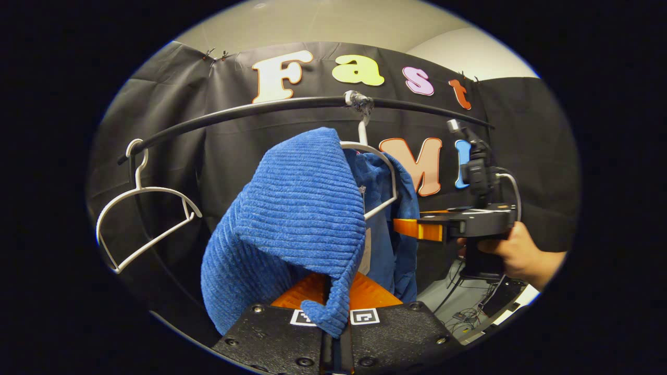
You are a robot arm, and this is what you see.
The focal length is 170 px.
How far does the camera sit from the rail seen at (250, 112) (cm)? Approximately 16 centimeters.
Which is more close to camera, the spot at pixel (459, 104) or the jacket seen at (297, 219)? The jacket seen at (297, 219).
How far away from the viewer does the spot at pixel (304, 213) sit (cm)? Approximately 9 centimeters.
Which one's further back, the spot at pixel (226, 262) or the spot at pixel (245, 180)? The spot at pixel (245, 180).
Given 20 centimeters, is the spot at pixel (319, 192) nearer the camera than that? Yes.
